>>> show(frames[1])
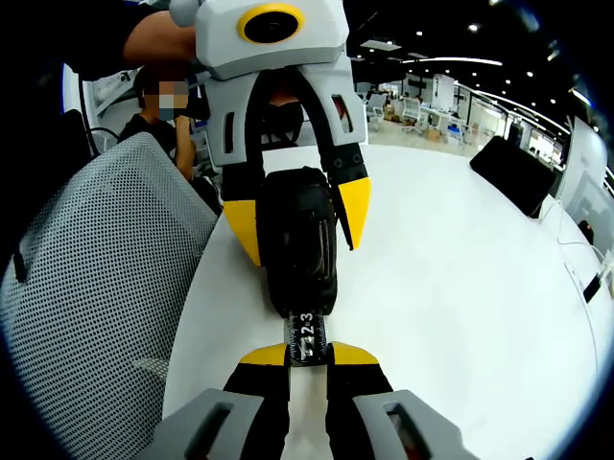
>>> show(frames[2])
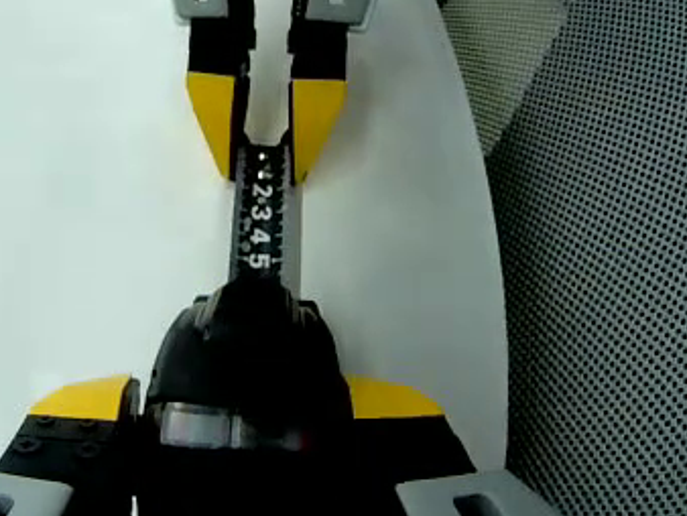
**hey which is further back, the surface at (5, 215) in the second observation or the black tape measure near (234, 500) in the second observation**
the surface at (5, 215) in the second observation

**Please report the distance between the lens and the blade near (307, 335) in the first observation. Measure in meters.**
around 0.119 m

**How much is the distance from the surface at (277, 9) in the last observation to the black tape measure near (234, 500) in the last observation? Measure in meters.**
around 0.255 m

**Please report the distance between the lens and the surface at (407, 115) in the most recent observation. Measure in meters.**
around 0.219 m

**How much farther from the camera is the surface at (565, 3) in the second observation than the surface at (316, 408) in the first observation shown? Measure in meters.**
0.109 m

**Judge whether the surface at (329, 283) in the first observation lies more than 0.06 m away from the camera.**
yes

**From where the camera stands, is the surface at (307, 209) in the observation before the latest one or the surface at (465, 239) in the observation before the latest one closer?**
the surface at (307, 209) in the observation before the latest one

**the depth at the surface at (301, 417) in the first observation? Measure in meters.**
around 0.089 m

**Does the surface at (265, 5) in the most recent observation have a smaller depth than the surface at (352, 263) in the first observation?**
no

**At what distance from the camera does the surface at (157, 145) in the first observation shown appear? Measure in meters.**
around 0.189 m

